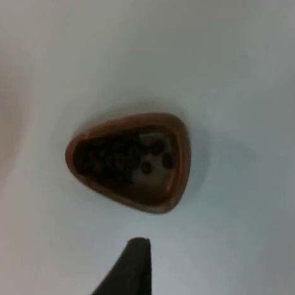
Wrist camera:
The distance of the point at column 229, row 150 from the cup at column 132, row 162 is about eight centimetres.
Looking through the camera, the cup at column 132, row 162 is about thirty-one centimetres away.
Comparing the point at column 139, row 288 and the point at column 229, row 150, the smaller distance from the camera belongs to the point at column 139, row 288.
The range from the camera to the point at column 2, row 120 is thirty-two centimetres.
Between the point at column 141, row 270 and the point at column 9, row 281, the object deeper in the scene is the point at column 9, row 281.
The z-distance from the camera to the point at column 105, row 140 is thirty centimetres.
